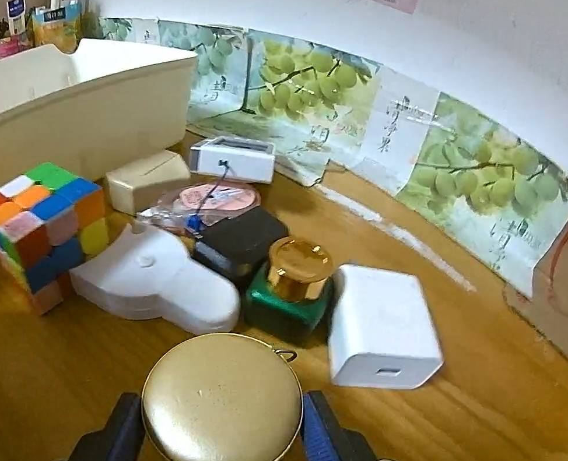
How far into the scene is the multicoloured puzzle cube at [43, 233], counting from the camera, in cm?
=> 13.1 cm
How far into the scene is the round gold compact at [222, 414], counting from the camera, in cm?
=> 9.8 cm
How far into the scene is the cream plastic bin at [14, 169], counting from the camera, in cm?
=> 17.3 cm
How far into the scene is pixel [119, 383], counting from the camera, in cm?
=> 13.8 cm
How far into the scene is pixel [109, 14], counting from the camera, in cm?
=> 46.3 cm
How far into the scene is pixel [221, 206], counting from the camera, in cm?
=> 22.3 cm
